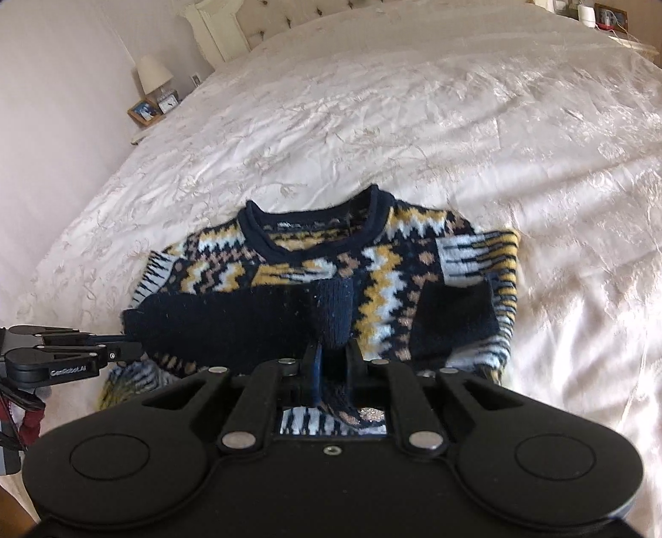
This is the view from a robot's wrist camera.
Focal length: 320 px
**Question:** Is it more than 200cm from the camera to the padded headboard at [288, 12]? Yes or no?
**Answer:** No

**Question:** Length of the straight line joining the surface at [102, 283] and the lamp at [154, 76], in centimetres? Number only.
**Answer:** 168.3

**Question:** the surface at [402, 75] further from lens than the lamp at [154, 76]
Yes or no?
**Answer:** No

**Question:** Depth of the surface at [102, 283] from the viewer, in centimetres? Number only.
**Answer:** 45.0

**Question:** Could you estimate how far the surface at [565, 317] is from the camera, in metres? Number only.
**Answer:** 0.193

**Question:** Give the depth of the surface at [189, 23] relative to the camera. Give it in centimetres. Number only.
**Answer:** 129.9

